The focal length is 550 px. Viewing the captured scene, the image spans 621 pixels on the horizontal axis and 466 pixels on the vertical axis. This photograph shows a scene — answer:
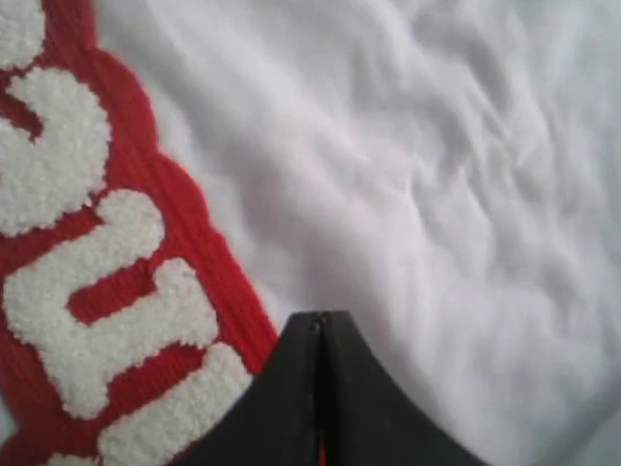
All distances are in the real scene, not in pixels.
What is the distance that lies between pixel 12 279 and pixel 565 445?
17.6 centimetres

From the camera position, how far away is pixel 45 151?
0.136 metres

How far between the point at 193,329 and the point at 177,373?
0.012 m

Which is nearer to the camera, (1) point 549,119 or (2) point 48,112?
(2) point 48,112

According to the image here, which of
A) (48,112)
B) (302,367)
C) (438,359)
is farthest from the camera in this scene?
(438,359)

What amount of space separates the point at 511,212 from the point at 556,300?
35mm

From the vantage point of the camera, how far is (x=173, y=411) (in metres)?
0.149

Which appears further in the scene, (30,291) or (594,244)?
(594,244)

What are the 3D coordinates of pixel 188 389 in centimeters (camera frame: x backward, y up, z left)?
(-14.9, -4.1, 3.2)

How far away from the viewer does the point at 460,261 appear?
0.568 ft

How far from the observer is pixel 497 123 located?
172 millimetres

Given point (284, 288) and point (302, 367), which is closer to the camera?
point (302, 367)

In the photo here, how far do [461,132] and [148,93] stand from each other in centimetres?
9.3

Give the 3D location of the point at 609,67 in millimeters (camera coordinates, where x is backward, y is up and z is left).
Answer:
(-183, 55, -100)

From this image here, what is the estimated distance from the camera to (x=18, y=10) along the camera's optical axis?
13.5cm

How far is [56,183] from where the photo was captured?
0.451 ft

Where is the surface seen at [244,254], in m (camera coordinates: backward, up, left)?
(-0.153, -0.006, 0.018)

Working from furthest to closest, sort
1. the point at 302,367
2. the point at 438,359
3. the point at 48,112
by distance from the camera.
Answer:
the point at 438,359
the point at 48,112
the point at 302,367

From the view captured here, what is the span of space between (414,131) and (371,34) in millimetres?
31

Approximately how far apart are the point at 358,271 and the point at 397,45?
0.068m

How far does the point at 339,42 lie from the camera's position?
15.7cm

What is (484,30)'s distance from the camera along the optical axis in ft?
0.558

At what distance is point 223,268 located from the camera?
151 mm
